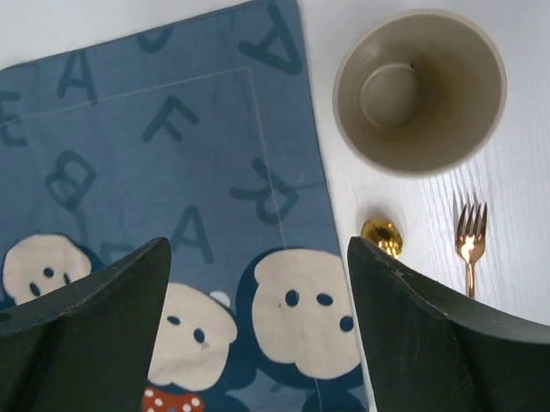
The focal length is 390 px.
Turning the photo 90 degrees so its left edge becomes the bottom, would the beige cup be above or below the gripper?
=> Above.
Would an arrow drawn from the gripper pointing toward the beige cup aim to the left or right?
=> Right.
